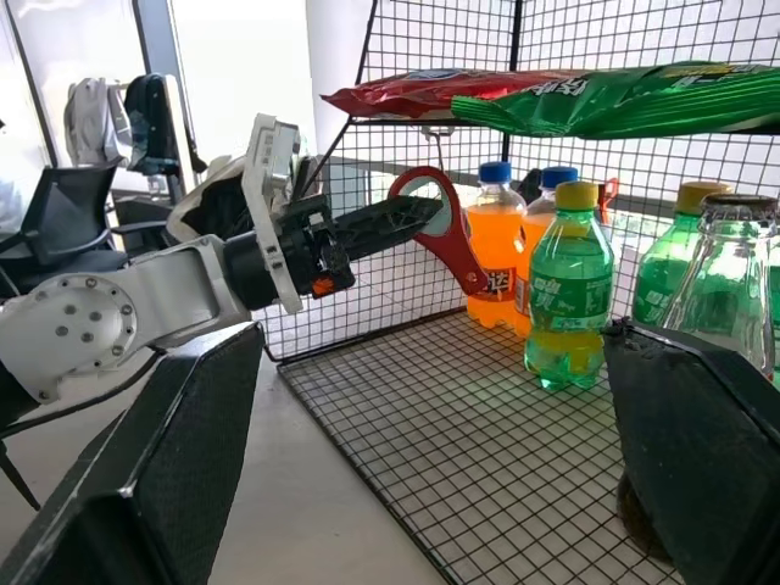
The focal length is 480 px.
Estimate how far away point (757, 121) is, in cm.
15.0
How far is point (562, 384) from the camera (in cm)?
36.7
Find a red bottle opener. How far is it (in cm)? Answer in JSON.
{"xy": [443, 237], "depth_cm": 33.5}
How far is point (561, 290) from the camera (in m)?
0.335
